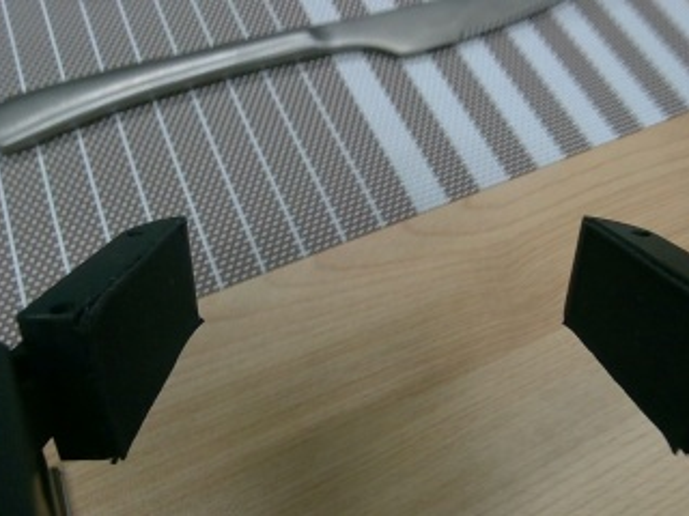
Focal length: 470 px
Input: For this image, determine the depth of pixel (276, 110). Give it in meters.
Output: Pixel (276, 110) lies at roughly 0.159 metres from the camera.
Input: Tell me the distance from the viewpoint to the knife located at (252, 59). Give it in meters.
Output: The distance from the camera to the knife located at (252, 59) is 0.162 metres.
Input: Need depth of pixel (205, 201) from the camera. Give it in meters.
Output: The image puts pixel (205, 201) at a depth of 0.146 metres.
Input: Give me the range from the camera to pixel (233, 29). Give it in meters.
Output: Looking through the camera, pixel (233, 29) is about 0.173 metres away.
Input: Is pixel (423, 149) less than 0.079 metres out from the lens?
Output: no
